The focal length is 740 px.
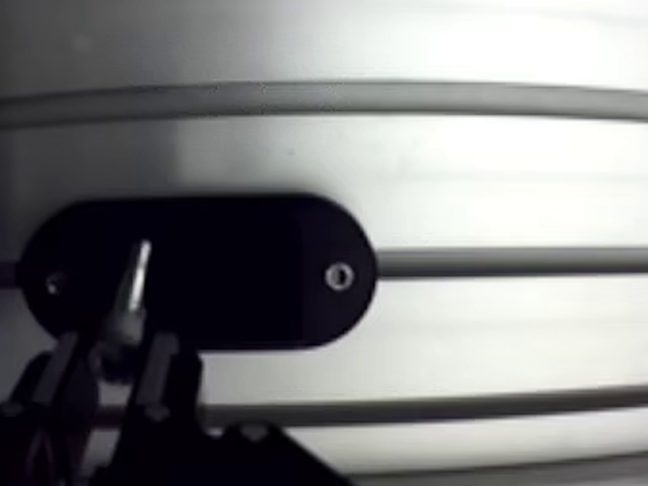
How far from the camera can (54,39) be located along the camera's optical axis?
19.6 cm

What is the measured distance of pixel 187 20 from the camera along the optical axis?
19.8 cm

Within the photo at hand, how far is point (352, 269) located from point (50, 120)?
3.91 inches

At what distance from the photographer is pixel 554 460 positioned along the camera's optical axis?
246 millimetres

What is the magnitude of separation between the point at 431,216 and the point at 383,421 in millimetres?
70

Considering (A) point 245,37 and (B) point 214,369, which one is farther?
(B) point 214,369

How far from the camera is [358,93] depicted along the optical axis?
0.701ft

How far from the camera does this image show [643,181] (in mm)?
221

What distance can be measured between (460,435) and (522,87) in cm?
11.5

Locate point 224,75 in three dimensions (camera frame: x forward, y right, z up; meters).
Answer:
(0.203, -0.028, 0.047)

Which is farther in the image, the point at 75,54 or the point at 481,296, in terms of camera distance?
the point at 481,296

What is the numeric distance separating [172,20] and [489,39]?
0.297 feet

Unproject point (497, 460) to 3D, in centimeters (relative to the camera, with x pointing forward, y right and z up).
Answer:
(24.4, 6.1, -7.4)

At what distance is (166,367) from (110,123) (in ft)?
0.276

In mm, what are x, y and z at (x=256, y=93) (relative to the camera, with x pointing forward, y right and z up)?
(211, -19, 44)

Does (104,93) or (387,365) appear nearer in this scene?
(104,93)

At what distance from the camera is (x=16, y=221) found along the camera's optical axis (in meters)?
0.209

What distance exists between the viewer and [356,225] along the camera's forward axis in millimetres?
207

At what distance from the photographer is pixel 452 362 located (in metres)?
0.231

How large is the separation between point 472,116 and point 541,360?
8.3 cm

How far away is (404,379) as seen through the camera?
23.1cm
